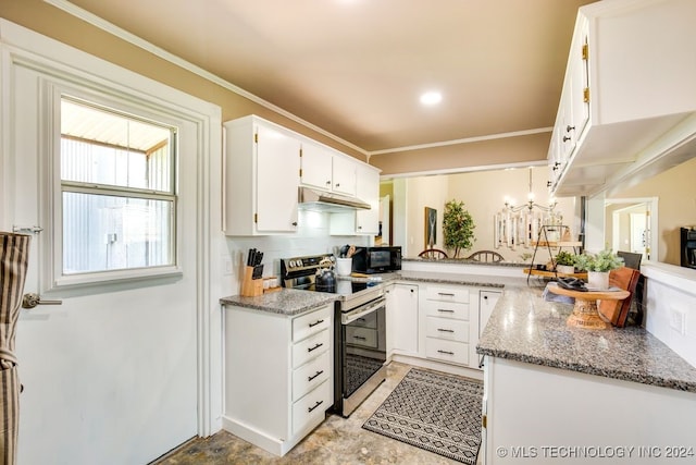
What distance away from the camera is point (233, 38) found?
69.4 inches

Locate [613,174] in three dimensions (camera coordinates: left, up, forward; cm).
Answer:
(-155, 34, 187)

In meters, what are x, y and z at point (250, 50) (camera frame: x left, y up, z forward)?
(0.57, 1.06, 1.88)

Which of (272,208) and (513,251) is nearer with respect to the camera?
(272,208)

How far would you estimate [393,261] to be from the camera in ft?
12.3

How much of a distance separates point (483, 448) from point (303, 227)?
220 centimetres

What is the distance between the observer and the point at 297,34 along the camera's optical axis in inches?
67.6

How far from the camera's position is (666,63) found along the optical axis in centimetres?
104

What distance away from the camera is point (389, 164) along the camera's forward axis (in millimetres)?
4047

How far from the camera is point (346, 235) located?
11.7 feet

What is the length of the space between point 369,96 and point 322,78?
443mm

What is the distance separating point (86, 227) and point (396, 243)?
11.0 ft

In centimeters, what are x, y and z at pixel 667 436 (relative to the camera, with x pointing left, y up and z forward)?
(-102, -65, 103)

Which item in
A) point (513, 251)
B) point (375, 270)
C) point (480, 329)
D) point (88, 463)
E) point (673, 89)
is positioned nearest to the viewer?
point (673, 89)

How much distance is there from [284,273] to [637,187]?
96.1 inches

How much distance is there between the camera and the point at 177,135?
2023 millimetres

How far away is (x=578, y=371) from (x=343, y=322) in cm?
147

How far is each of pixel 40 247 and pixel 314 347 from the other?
1.52m

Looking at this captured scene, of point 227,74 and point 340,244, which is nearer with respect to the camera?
point 227,74

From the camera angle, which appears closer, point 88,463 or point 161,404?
point 88,463

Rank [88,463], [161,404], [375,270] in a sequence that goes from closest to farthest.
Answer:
[88,463] < [161,404] < [375,270]

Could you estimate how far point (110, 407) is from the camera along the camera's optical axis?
66.9 inches

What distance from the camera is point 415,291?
3.28 m
